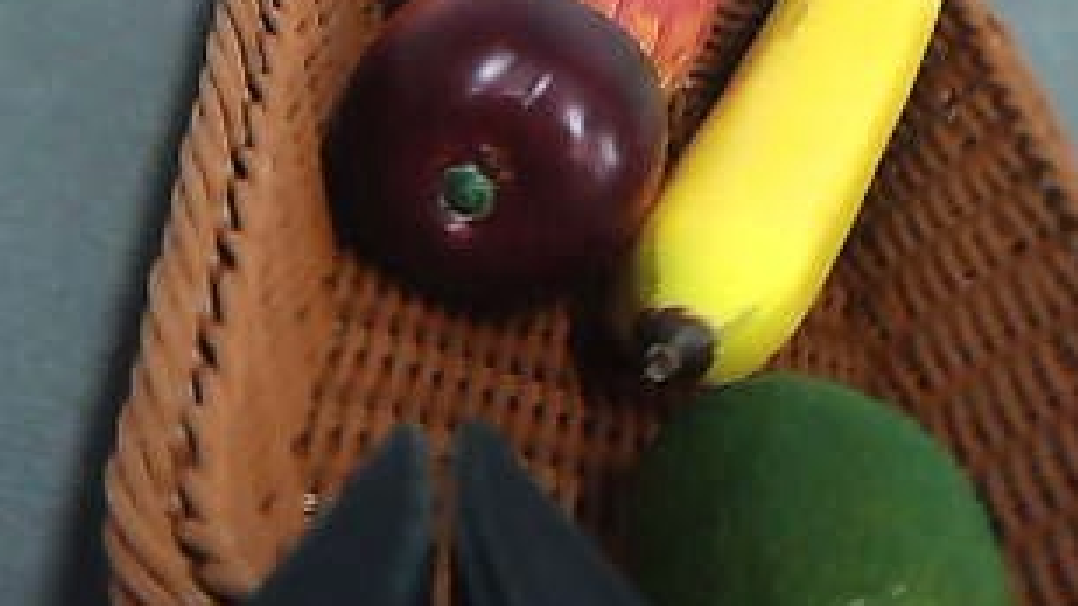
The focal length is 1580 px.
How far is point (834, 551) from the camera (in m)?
0.226
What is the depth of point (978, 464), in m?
0.318
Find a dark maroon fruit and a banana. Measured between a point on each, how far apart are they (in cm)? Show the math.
Dark maroon fruit: pixel (498, 131), depth ≈ 28.9 cm
Banana: pixel (740, 243), depth ≈ 30.1 cm
Difference in the image plane ≈ 5.1 cm
Depth difference = 30.1 - 28.9 = 1.2 cm
Total distance = √(difference in the image plane² + depth difference²) = √(5.1² + 1.2²) = 5.2 cm
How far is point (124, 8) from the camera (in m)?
0.371
